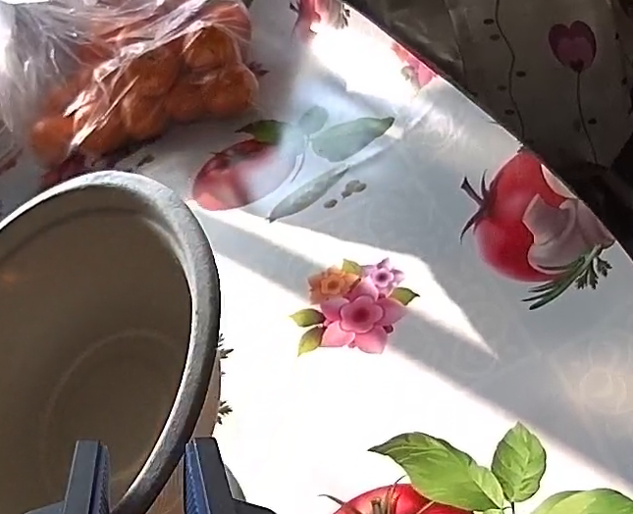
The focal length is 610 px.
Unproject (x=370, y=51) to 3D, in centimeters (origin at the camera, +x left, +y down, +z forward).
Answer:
(-4.1, -13.3, 38.3)

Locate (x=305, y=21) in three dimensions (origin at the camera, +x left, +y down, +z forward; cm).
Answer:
(0.0, -18.3, 44.9)

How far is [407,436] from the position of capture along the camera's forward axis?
22.7cm

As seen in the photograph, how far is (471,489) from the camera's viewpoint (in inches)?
8.06

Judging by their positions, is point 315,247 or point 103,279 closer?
point 103,279

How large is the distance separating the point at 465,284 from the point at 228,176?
176mm

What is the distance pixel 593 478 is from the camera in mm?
192

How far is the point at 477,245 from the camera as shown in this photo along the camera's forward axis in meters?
0.278

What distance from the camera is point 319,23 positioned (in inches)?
17.12

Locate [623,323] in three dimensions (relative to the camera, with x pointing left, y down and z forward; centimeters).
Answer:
(-12.7, 2.3, 22.3)

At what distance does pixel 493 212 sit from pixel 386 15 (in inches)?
19.65

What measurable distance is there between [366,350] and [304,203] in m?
0.106

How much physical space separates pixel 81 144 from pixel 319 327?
271 mm

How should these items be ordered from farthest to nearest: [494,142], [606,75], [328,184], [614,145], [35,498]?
1. [614,145]
2. [606,75]
3. [328,184]
4. [494,142]
5. [35,498]

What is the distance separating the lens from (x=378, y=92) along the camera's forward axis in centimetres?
37.3

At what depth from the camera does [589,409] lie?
0.209 meters

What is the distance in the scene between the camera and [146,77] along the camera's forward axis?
0.406 metres

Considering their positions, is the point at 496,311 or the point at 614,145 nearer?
the point at 496,311

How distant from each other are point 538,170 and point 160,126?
0.278 metres

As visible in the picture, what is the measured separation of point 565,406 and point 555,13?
362 millimetres

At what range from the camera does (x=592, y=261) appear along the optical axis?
0.243 meters

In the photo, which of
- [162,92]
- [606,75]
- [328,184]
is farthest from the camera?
[606,75]

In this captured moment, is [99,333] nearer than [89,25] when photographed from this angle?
Yes
